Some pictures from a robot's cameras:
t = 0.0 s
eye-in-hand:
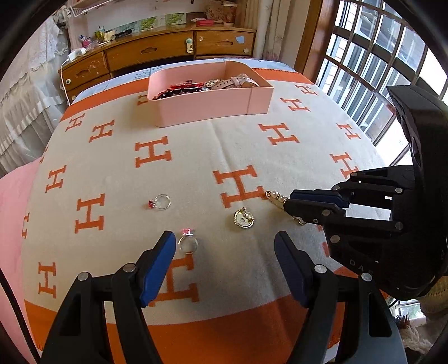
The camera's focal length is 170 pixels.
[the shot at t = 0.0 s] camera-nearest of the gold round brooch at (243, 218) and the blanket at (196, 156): gold round brooch
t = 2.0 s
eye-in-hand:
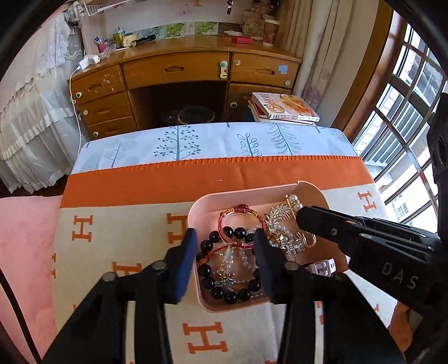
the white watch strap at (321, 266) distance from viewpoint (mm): 146
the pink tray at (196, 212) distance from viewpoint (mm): 198
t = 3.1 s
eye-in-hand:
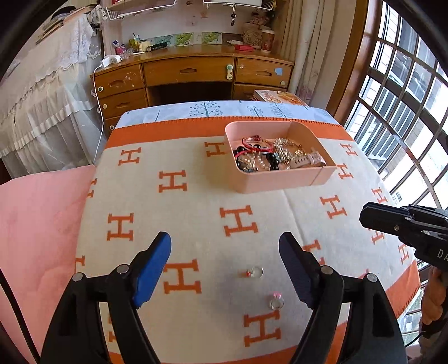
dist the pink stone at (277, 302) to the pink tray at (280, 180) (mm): 173
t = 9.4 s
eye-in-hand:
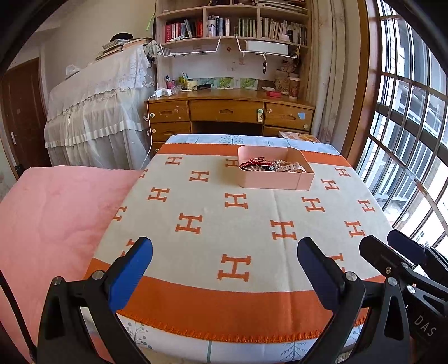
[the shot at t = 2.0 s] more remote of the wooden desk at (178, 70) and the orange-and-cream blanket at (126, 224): wooden desk
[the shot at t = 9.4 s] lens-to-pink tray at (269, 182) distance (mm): 378
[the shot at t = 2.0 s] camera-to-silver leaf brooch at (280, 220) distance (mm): 223
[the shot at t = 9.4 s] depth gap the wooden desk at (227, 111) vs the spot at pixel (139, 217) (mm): 724
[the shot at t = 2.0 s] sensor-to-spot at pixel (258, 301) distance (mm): 147
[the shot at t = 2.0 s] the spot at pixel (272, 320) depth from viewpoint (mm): 162
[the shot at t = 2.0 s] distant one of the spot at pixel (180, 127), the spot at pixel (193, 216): spot at pixel (180, 127)
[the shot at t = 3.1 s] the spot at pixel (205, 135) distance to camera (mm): 341
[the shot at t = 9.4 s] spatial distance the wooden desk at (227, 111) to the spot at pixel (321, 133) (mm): 673
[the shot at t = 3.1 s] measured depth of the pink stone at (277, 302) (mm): 172
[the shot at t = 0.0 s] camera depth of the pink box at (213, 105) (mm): 216
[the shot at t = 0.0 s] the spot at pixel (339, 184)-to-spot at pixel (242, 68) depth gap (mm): 134
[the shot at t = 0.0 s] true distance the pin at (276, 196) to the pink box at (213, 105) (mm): 147
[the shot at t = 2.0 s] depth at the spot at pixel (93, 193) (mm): 235
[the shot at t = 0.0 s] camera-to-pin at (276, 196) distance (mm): 173
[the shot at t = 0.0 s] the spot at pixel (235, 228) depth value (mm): 156
